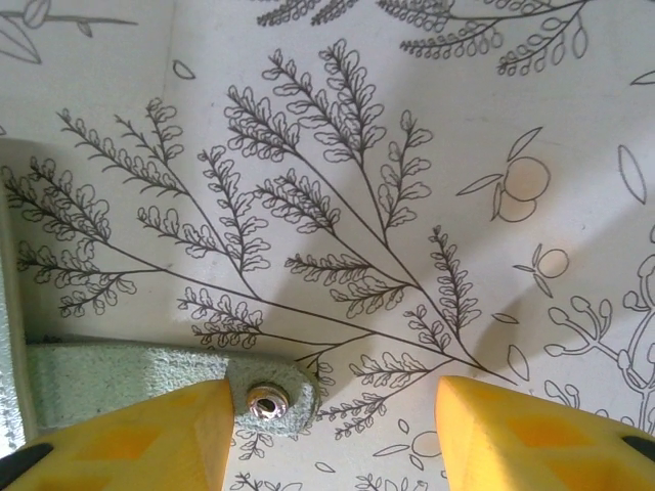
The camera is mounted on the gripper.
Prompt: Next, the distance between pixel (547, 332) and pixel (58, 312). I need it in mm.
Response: 110 millimeters

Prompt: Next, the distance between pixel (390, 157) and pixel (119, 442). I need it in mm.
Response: 70 millimeters

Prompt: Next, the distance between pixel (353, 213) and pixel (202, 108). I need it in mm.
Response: 35 millimeters

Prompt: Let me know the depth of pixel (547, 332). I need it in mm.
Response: 92 millimeters

